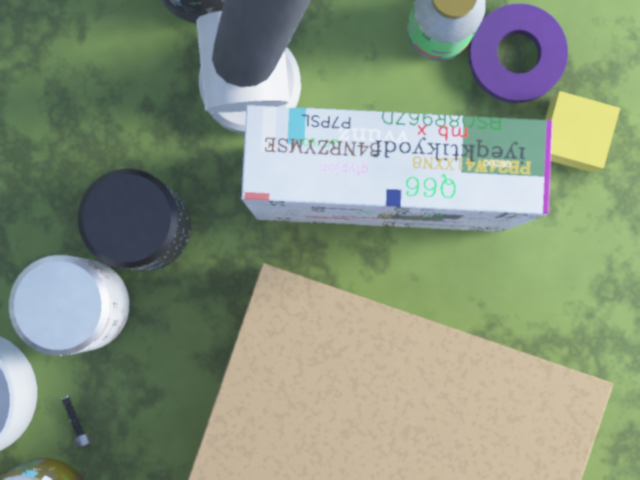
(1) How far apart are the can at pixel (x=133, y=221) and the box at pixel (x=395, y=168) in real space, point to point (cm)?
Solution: 21.2 centimeters
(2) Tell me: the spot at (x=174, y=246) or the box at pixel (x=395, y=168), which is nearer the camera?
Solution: The box at pixel (x=395, y=168)
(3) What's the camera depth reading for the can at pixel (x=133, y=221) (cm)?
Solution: 108.6 centimeters
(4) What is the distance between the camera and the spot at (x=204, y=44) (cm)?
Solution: 106.8 centimeters
